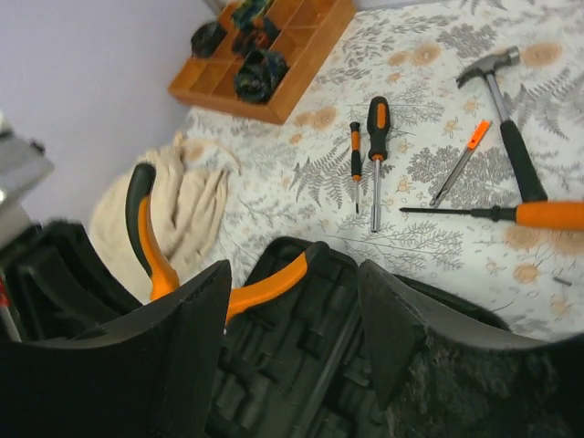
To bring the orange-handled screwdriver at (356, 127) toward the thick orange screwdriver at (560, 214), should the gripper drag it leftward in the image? No.
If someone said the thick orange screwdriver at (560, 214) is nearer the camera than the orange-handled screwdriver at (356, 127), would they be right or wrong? Right.
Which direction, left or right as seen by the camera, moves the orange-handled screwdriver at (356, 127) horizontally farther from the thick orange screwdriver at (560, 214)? Left.
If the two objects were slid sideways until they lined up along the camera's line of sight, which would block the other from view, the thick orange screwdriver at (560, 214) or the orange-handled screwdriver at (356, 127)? The thick orange screwdriver.
